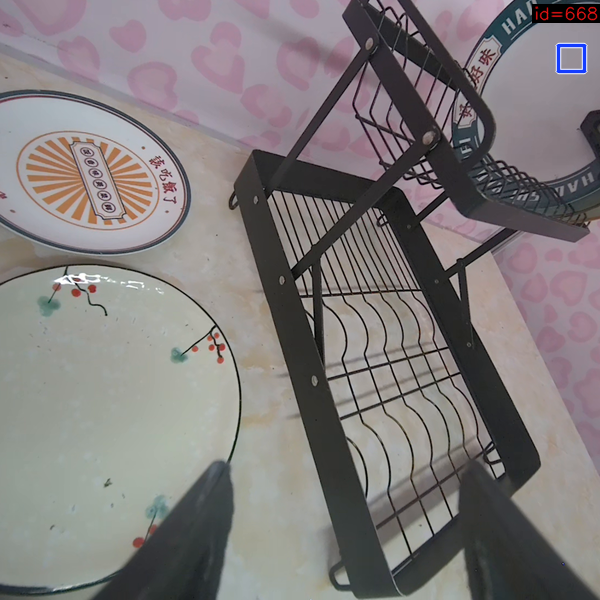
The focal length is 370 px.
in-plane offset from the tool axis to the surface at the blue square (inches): right: 8.6; up: 4.0
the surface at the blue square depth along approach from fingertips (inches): 12.9
